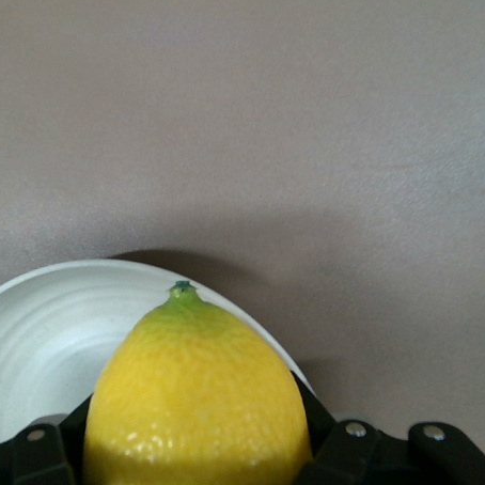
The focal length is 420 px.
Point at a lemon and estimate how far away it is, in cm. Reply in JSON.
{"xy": [196, 393], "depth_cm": 9.9}
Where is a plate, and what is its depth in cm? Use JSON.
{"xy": [18, 346], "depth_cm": 20.0}
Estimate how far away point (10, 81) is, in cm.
21.1
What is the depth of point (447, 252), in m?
0.179
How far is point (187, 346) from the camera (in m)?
0.109
